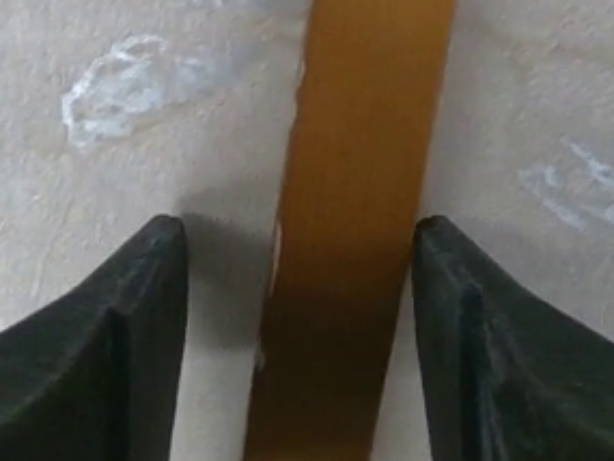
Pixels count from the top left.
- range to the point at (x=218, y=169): 15.0 centimetres.
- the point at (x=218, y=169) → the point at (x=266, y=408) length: 3.8 centimetres.
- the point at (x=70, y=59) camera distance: 14.4 centimetres.
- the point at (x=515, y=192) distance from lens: 15.1 centimetres.
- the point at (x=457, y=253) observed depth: 12.4 centimetres.
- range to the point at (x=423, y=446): 16.7 centimetres.
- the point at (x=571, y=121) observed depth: 14.8 centimetres.
